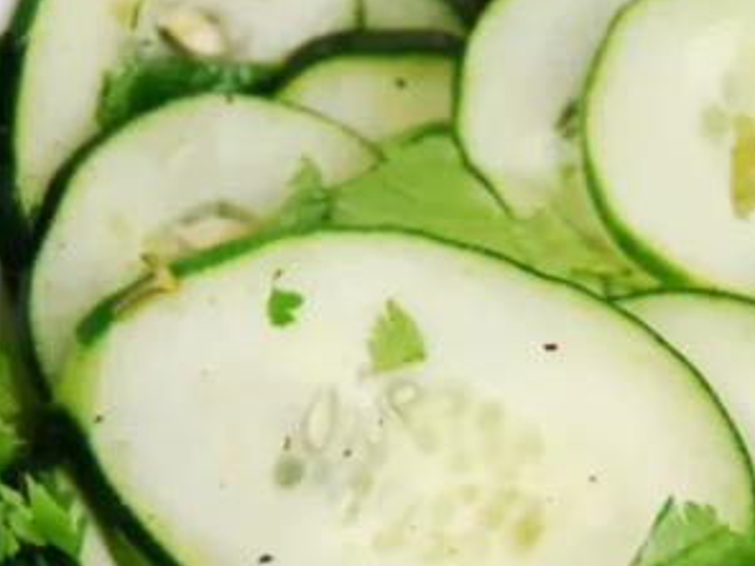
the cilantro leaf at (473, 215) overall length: 3.5 cm
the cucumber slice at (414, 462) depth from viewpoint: 26.2 cm
